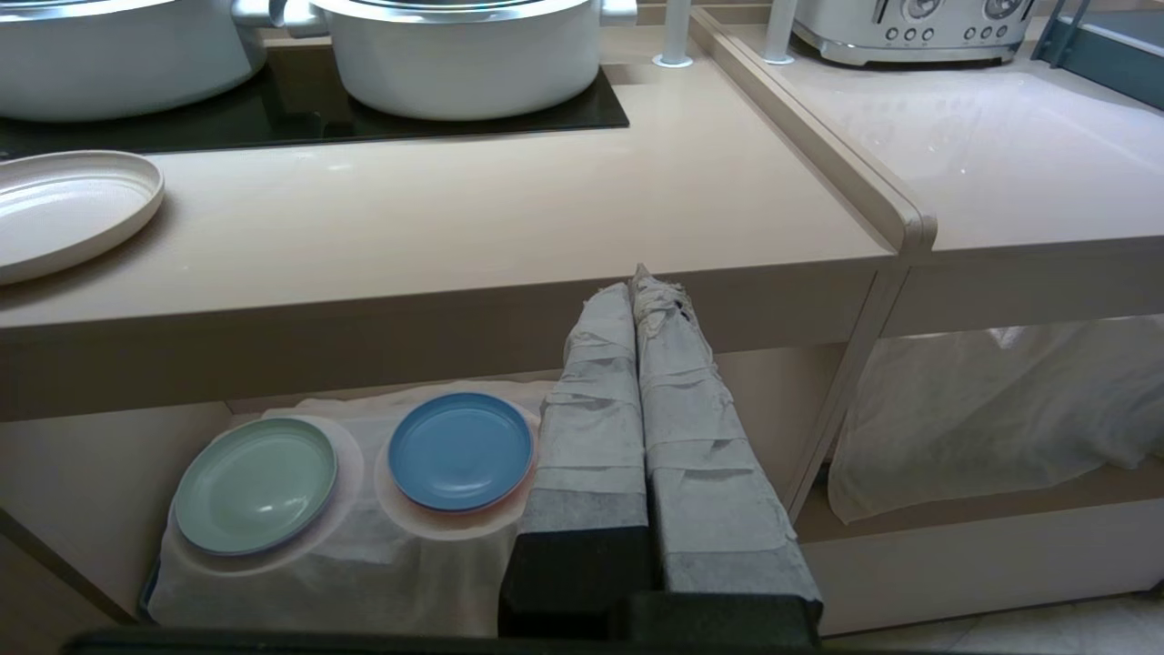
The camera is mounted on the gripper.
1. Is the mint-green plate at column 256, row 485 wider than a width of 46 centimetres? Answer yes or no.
No
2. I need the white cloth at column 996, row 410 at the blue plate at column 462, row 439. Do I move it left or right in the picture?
left
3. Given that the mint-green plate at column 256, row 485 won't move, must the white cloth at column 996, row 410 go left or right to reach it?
left
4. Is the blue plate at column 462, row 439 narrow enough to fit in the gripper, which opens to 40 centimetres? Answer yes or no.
Yes
